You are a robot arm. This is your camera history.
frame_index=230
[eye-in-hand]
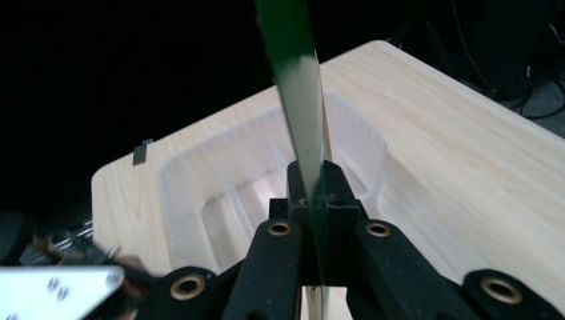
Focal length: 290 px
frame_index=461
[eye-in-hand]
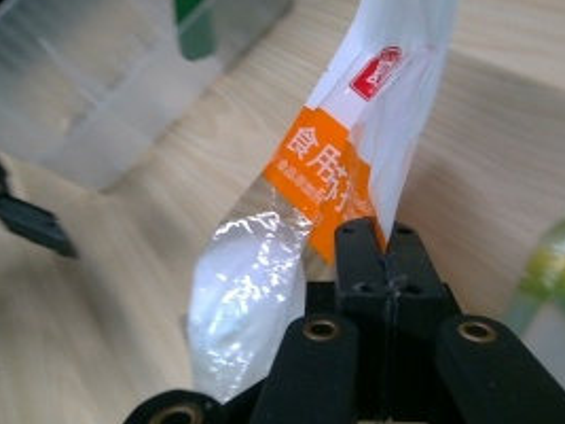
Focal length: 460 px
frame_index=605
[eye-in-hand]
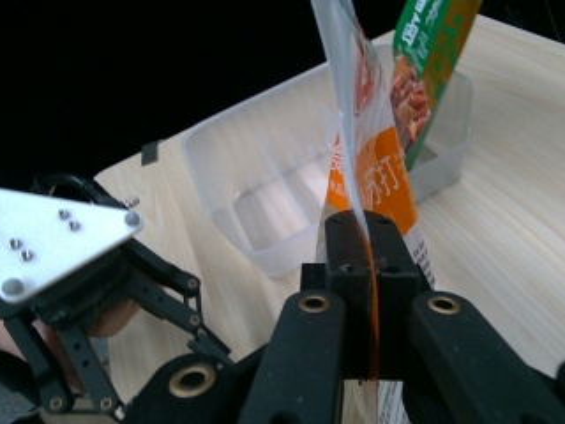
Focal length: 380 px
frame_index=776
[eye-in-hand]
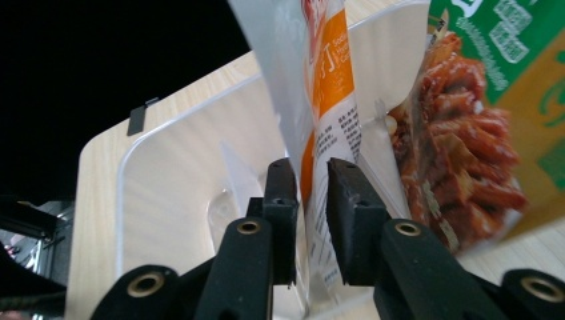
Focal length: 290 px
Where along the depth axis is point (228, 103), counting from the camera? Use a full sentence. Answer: From the viewpoint of this photo, point (228, 103) is 20.4 cm away.
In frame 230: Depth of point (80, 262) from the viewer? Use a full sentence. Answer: Along the camera's viewing axis, point (80, 262) is 20.4 cm out.
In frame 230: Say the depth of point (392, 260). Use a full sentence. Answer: The camera's distance to point (392, 260) comes out to 6.0 cm.
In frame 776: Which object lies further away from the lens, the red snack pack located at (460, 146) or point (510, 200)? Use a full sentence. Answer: Between the red snack pack located at (460, 146) and point (510, 200), the object deeper in the scene is the red snack pack located at (460, 146).
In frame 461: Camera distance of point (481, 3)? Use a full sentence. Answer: From where the picture was taken, point (481, 3) is about 25.6 cm away.
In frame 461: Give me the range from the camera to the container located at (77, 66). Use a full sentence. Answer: The picture puts the container located at (77, 66) at a depth of 41.5 cm.
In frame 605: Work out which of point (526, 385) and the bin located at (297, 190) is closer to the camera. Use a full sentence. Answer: In the depth comparison of point (526, 385) and the bin located at (297, 190), the closer one is point (526, 385).
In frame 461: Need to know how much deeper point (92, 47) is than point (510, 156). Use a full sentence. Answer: Behind point (510, 156), at a greater camera distance, sits point (92, 47), by 21.4 cm.
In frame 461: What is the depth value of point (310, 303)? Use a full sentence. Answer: The distance between the lens and point (310, 303) is 9.2 cm.
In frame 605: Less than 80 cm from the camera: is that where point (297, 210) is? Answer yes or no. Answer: yes
